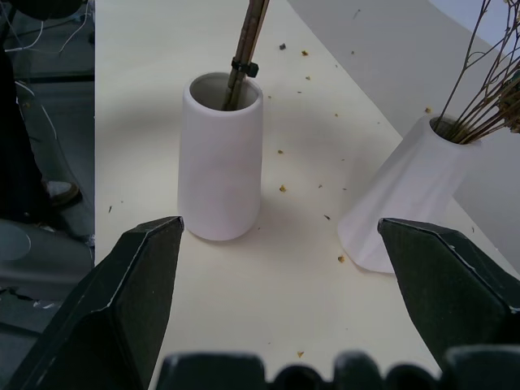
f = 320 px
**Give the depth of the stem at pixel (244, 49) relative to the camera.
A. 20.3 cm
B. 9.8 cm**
A.

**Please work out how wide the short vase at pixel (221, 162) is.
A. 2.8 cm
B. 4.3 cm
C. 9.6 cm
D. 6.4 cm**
D.

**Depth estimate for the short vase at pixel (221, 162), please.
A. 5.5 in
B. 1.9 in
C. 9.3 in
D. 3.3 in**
C.

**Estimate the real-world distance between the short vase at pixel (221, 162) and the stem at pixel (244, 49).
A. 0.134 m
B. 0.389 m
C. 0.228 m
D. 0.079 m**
D.

